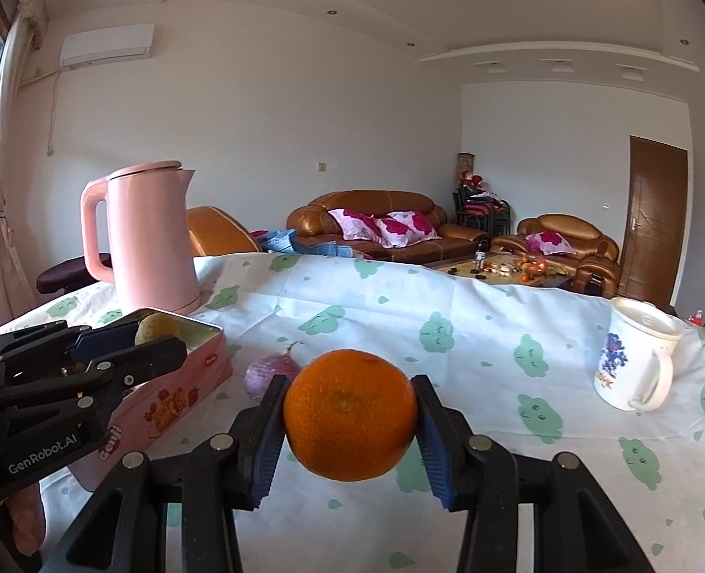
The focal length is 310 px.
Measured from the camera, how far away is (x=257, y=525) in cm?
13.6

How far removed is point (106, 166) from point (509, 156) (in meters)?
4.665

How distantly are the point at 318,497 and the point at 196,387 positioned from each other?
0.147 metres

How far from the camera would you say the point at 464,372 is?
299mm

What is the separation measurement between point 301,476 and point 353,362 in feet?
0.432

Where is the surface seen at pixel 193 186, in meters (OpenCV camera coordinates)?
(-1.287, -0.829, 2.200)

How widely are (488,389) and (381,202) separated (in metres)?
3.053

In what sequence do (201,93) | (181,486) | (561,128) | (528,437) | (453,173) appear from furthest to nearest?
1. (453,173)
2. (561,128)
3. (201,93)
4. (528,437)
5. (181,486)

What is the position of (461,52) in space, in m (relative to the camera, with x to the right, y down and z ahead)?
(1.383, -3.000, 2.931)

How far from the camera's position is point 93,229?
13.90 inches

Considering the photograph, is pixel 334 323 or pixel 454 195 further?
pixel 454 195

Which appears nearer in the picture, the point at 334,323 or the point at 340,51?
the point at 334,323

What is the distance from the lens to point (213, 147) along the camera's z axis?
87.10 inches

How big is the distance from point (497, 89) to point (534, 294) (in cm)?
474.5

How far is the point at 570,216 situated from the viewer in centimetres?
305.2

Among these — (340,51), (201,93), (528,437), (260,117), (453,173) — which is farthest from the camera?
(453,173)

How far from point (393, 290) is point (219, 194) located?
2405 millimetres

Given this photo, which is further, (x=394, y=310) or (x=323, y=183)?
(x=323, y=183)

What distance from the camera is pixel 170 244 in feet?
1.255

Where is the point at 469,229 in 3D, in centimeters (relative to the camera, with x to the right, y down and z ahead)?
(139.0, -68.6, 347.3)

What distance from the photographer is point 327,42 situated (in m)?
2.521

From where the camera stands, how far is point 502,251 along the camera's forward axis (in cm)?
305.2

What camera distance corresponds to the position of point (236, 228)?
1386 millimetres
